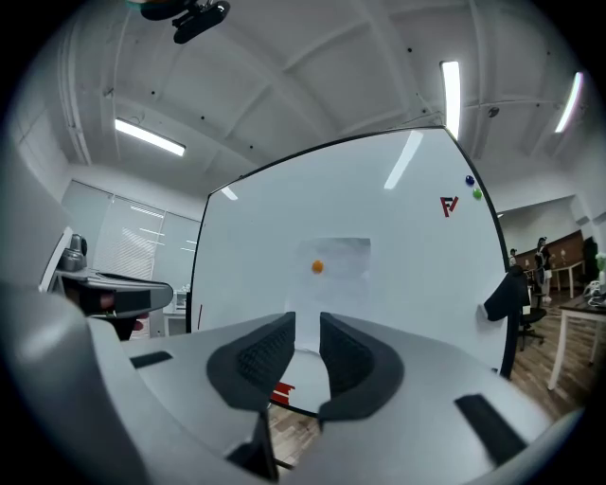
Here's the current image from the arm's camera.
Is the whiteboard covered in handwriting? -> No, there is no handwriting covering the whiteboard.
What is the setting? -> It is an indoor workspace with a wood-look floor, a white ceiling and strip lights.
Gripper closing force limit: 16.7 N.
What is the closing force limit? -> The closing force limit is 16.7 N.
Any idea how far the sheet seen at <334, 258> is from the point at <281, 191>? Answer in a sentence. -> Between the sheet seen at <334, 258> and the point at <281, 191>, the distance is 0.32 metres.
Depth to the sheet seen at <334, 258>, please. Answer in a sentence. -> The sheet seen at <334, 258> lies at roughly 0.37 metres from the camera.
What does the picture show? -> A fisheye view past a gripper's dark jaws shows a whiteboard with a pale sheet held up by an orange round magnet, in a room with ceiling lights.
